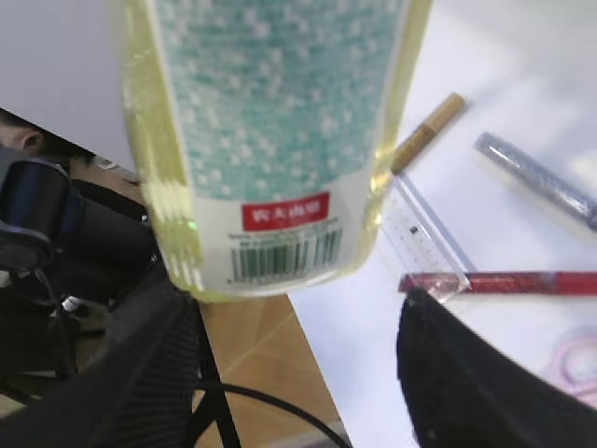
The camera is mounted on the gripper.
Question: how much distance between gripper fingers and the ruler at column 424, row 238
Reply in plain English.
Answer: Something like 23.8 centimeters.

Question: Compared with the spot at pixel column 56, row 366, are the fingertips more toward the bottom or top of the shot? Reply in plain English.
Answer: The fingertips are nearer the top of the shot than the spot at pixel column 56, row 366.

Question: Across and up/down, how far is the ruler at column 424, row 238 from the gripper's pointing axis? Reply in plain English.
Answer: It's 9.9 centimeters right and 8.9 centimeters down.

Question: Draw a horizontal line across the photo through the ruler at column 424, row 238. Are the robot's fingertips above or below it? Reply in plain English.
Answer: In the photo, the robot's fingertips are below the ruler at column 424, row 238.

